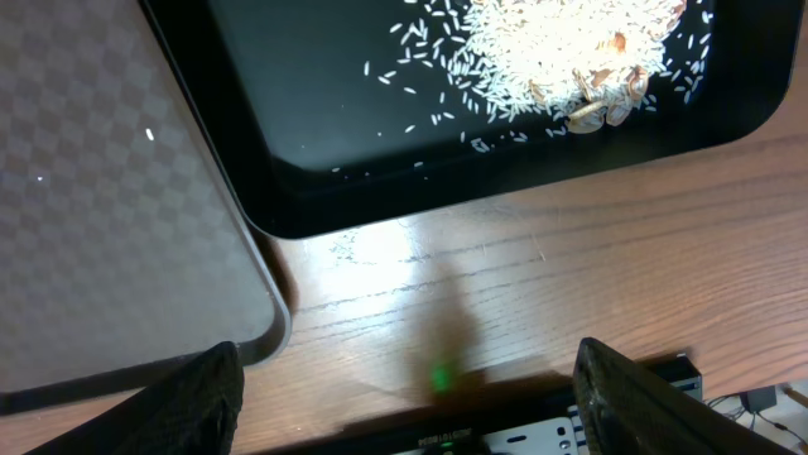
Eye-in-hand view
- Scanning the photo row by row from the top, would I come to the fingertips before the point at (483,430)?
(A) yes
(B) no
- A
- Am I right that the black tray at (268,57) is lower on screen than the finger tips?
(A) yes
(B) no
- B
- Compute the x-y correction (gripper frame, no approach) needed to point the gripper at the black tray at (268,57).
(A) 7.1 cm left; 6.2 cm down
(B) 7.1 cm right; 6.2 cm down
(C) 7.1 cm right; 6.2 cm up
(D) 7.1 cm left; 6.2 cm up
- D
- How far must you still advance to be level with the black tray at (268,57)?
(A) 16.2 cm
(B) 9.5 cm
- A
